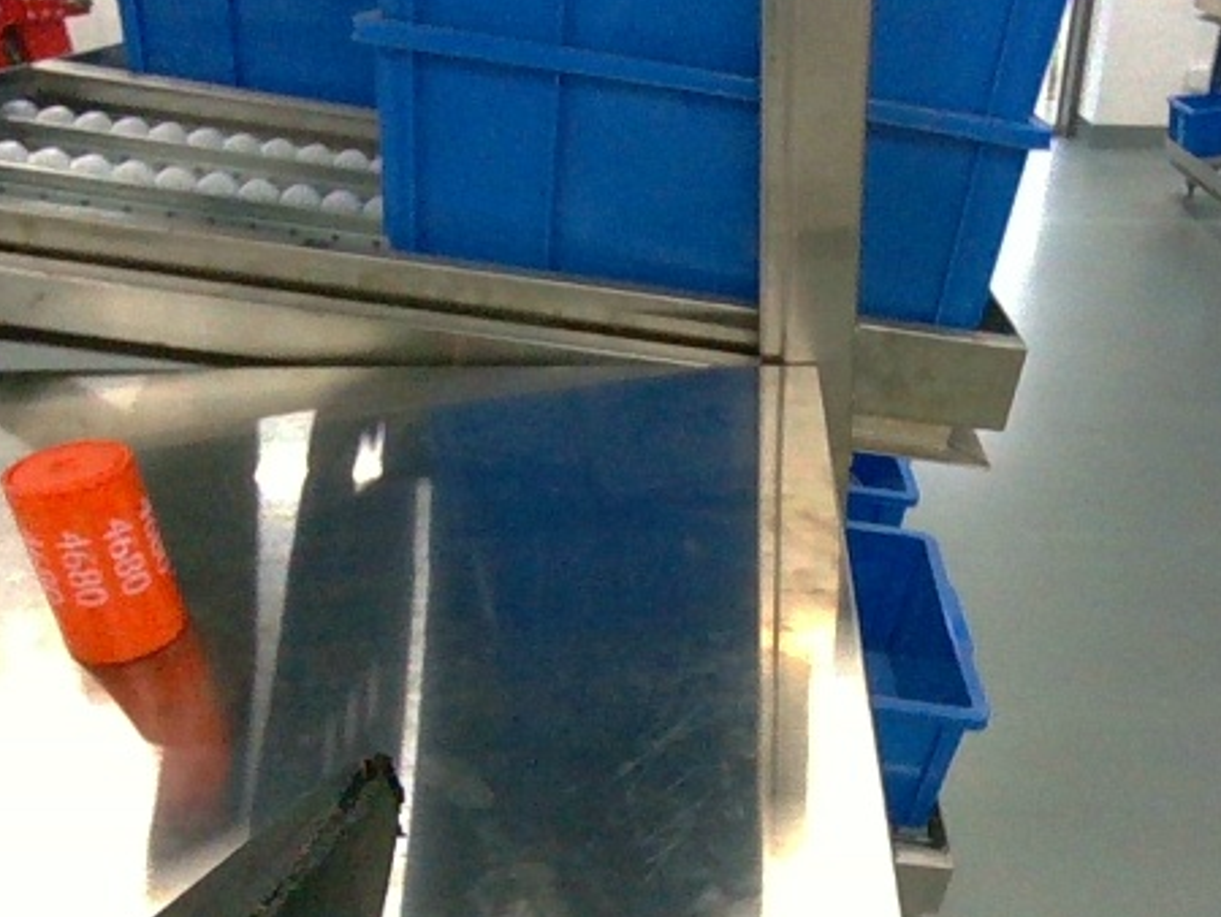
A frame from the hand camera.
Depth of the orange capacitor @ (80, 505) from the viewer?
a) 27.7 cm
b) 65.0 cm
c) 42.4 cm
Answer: c) 42.4 cm
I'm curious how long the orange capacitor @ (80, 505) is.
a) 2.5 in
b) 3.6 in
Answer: b) 3.6 in
